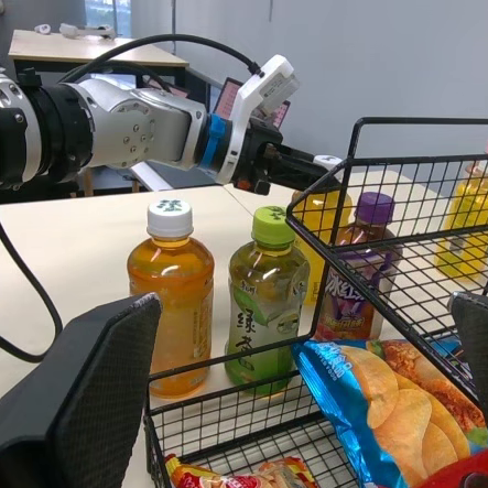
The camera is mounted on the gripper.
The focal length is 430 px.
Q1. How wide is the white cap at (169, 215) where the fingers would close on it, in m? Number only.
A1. 0.028

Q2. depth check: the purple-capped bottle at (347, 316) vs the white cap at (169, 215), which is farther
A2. purple-capped bottle

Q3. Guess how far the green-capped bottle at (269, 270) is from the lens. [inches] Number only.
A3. 11.7

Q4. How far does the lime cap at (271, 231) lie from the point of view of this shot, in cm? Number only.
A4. 28.7

